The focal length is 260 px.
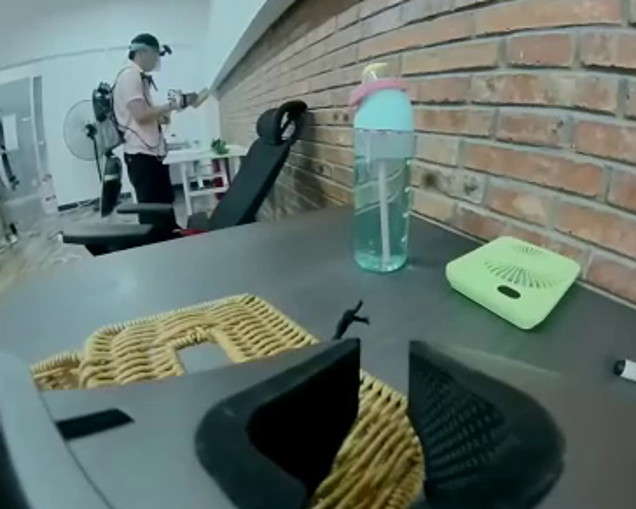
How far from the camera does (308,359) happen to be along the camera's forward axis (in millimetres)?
99

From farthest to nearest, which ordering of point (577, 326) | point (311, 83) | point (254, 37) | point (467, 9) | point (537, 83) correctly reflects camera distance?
point (254, 37) > point (311, 83) > point (467, 9) > point (537, 83) > point (577, 326)

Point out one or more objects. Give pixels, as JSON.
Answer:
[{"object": "wicker lid", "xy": [165, 343]}]

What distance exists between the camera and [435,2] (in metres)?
0.34

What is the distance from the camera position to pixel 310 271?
15.22 inches

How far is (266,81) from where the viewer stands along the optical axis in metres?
1.35

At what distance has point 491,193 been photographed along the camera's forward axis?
37.2 cm

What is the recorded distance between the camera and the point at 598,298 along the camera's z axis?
232mm

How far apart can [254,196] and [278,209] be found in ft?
2.49

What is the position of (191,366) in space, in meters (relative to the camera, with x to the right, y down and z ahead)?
(-0.114, 0.099, 0.231)

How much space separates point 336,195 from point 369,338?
68.3 centimetres

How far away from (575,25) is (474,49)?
17.6 centimetres

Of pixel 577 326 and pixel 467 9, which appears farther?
pixel 467 9

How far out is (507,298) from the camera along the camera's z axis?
0.24 metres

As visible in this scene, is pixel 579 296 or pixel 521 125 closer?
pixel 579 296

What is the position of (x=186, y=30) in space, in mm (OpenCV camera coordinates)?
(-2130, -3059, 3019)

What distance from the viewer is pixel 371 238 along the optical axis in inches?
14.31

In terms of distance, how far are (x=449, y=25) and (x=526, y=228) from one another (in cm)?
40.1
